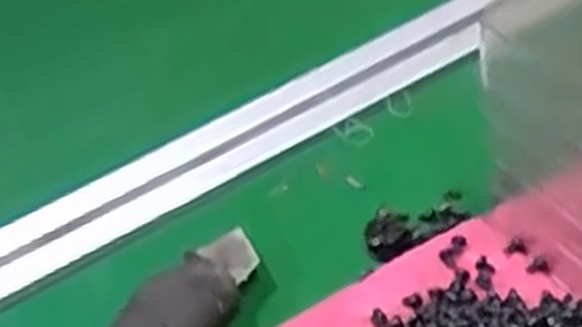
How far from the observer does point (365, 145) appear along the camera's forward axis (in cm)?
40.0

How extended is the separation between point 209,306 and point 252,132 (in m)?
0.117

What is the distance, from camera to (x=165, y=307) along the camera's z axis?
340 mm

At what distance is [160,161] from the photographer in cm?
43.8

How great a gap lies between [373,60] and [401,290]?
0.146 m

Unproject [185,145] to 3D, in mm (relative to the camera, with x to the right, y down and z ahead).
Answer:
(-43, -7, 442)

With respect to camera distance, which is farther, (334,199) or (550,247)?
(334,199)

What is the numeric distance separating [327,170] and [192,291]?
0.079m

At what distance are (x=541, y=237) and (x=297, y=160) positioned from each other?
0.110 meters

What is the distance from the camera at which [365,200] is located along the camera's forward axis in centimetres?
39.5

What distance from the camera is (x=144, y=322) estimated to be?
339 millimetres

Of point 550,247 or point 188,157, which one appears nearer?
point 550,247

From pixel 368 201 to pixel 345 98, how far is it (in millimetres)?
64

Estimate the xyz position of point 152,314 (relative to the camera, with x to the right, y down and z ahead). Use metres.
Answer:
(-0.044, 0.048, 0.340)

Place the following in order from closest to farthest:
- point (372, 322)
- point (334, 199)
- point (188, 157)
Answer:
point (372, 322)
point (334, 199)
point (188, 157)

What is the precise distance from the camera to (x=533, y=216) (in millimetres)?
345

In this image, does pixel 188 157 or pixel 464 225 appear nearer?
pixel 464 225

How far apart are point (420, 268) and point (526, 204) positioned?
0.043 metres

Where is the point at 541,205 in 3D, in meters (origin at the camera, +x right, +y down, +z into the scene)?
(0.082, 0.014, 0.347)

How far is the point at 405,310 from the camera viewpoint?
327 millimetres

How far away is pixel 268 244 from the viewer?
0.396 m

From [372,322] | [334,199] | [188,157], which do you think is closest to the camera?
[372,322]

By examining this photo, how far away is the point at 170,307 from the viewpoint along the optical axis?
1.115ft
